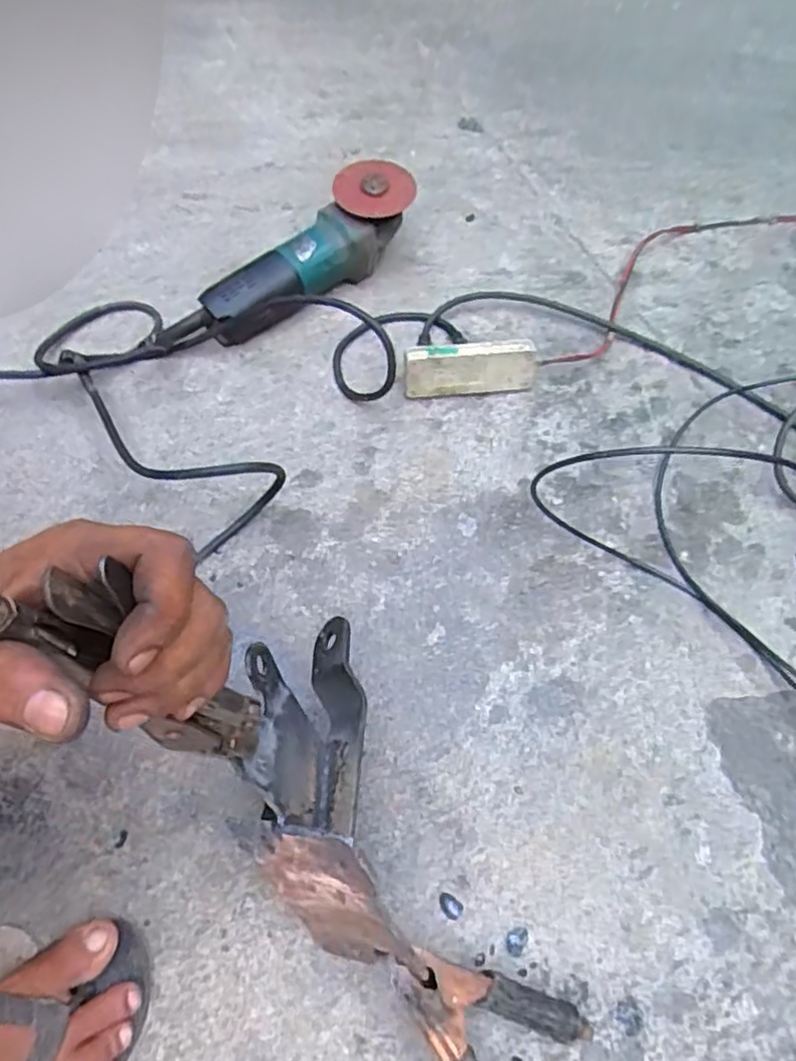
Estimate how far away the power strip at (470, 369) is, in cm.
71.5
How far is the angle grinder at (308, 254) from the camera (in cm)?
73.5
